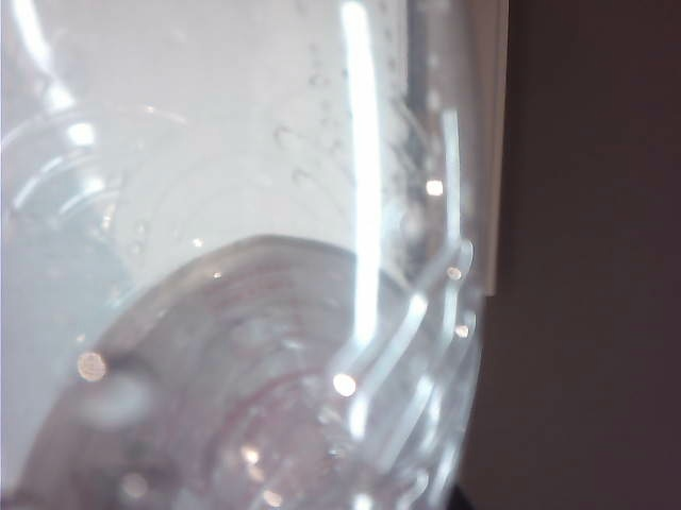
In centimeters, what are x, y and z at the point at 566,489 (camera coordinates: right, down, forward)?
(23.0, 24.7, 50.8)

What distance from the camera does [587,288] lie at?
1.556ft

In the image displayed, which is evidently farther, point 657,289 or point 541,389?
point 541,389

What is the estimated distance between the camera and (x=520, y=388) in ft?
1.727

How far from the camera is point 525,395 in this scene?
1.719ft

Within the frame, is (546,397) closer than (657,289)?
No

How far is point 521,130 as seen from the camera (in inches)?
19.46

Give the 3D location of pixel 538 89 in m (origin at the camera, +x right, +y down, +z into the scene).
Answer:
(0.190, -0.162, 0.480)

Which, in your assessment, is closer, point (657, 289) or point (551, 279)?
point (657, 289)

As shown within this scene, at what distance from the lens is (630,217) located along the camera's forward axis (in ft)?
1.458

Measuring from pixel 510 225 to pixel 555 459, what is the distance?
251 millimetres

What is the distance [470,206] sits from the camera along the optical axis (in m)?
0.495

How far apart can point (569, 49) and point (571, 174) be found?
117 millimetres

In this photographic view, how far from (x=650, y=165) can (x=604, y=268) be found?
10.1cm

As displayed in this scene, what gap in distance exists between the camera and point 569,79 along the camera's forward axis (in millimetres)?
462

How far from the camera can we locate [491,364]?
1.787ft

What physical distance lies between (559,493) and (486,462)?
8.0 cm

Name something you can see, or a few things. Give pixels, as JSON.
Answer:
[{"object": "mineral water bottle", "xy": [246, 320]}]
